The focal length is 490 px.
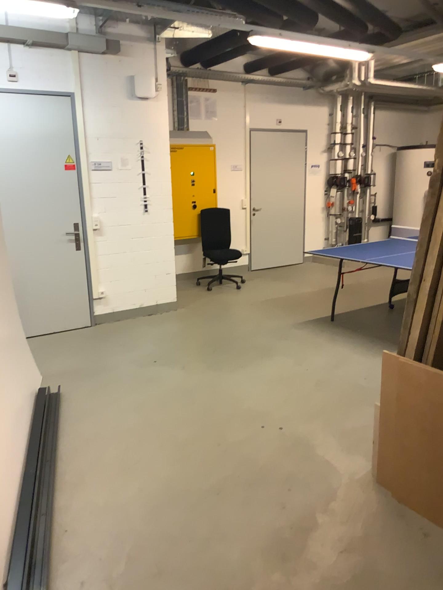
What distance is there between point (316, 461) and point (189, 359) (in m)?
1.77

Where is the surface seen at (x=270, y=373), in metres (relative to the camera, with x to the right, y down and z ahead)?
(0.39, 0.67, 3.87)

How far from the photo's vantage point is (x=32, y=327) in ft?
16.0

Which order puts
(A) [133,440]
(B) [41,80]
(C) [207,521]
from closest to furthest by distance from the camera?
(C) [207,521]
(A) [133,440]
(B) [41,80]

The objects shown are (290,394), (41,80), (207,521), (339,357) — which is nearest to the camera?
(207,521)

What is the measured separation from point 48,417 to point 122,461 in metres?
0.74

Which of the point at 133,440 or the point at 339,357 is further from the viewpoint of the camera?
the point at 339,357

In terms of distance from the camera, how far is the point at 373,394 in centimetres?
346

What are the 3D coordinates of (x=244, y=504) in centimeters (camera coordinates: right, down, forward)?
(11, 103, 233)

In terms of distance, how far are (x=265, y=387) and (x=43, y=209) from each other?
2.77 meters

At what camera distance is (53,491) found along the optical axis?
2.45 meters

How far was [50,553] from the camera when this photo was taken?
205 cm

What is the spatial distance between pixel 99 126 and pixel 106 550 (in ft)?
13.5

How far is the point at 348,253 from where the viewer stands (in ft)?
16.0

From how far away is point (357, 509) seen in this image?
90.0 inches

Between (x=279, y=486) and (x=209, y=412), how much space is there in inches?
34.9

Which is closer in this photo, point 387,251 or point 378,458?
point 378,458

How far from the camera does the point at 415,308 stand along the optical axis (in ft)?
7.38

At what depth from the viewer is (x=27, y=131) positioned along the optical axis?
4.55 m

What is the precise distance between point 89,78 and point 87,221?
4.61 feet

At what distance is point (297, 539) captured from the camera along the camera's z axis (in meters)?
2.10

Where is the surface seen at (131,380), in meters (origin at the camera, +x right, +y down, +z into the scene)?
(-0.69, 0.71, 3.80)

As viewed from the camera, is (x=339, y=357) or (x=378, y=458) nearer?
(x=378, y=458)
